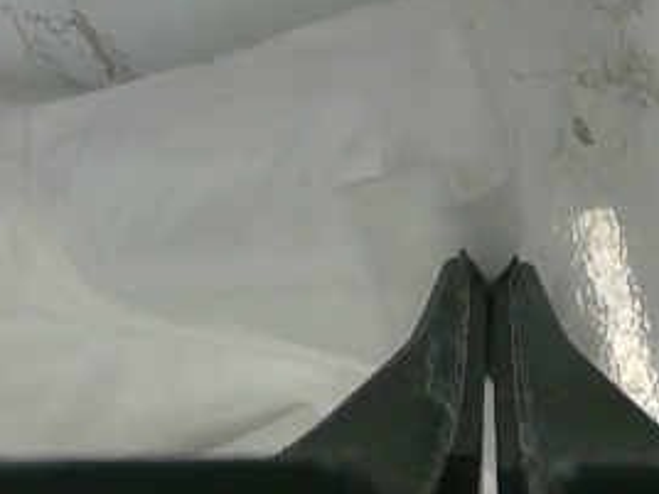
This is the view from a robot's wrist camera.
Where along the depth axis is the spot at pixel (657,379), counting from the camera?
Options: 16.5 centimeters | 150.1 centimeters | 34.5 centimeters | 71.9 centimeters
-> 34.5 centimeters
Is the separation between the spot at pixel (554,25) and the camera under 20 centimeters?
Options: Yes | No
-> No
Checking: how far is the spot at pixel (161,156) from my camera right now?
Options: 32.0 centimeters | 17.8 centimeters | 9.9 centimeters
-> 32.0 centimeters
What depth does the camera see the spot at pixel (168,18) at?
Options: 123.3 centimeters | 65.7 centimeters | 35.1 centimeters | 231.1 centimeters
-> 35.1 centimeters
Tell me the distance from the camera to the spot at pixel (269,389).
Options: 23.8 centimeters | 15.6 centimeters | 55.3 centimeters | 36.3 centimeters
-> 36.3 centimeters
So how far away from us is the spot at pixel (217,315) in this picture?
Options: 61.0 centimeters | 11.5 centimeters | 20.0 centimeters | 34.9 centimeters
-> 34.9 centimeters
